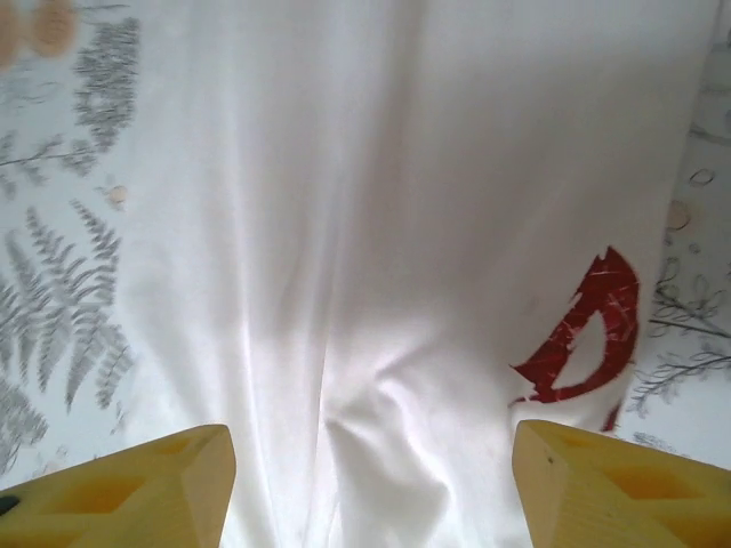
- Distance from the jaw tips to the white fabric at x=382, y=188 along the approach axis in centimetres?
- 9.3 cm
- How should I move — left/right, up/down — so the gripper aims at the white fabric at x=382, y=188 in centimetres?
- right: 0.4 cm, up: 3.0 cm
